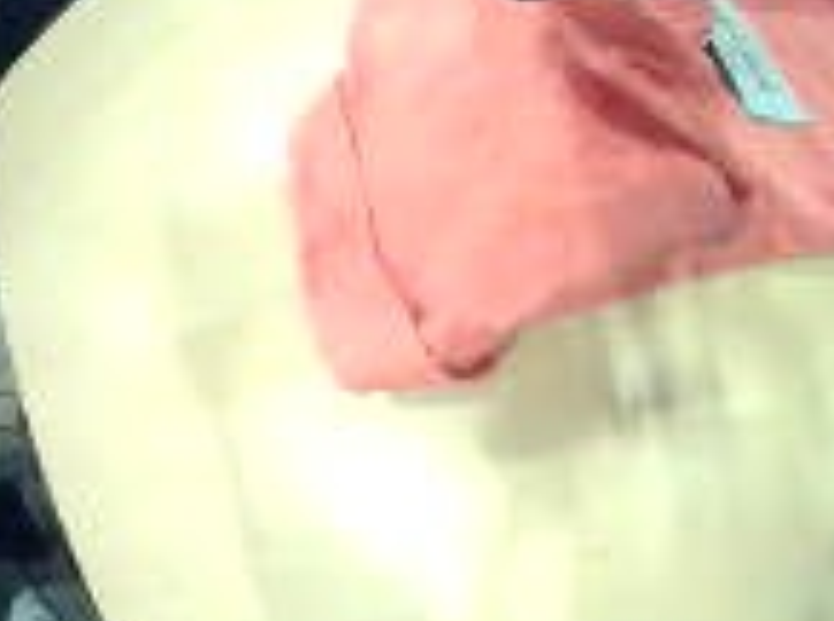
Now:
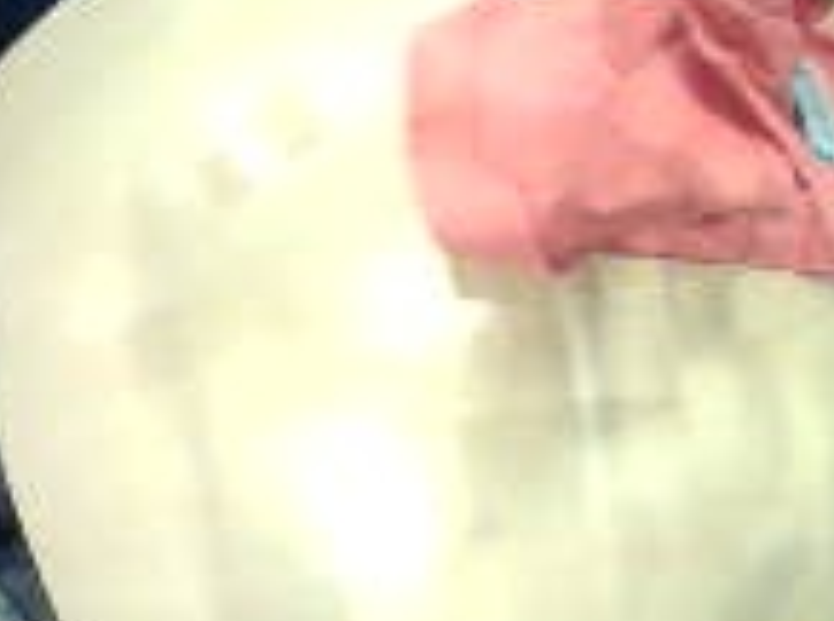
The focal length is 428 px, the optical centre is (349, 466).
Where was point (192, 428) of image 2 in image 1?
[246, 442]
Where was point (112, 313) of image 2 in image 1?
[150, 322]
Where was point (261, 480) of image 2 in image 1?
[325, 496]
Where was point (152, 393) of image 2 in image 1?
[200, 406]
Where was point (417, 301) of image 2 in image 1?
hidden
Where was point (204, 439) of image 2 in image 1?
[259, 454]
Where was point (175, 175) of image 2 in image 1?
[210, 169]
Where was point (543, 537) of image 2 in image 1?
[634, 547]
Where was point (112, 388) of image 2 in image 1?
[155, 402]
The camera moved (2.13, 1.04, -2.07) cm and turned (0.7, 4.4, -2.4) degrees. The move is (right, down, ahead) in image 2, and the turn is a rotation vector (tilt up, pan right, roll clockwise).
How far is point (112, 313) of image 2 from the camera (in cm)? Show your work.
Match in image 1: (150, 322)
Lens distortion: too large to triangulate
Estimated depth ~ 26.9 cm
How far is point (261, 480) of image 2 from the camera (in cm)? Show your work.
Match in image 1: (325, 496)
Lens distortion: small
Without the rotation = (325, 496) rotated by (-0.7, -4.4, 2.4) degrees = (290, 500)
Parallax in x = 290 - 261 = 29 px
Pixels from centre = 290 - 349 = -59 px
Depth = (focal length * move right - pixels from centre * move ahead) / parallax = (428 * 2.13 - (-59) * (-2.07)) / 29 = (911.64 - 122.13) / 29 = 789.51 / 29 = 27.2 cm
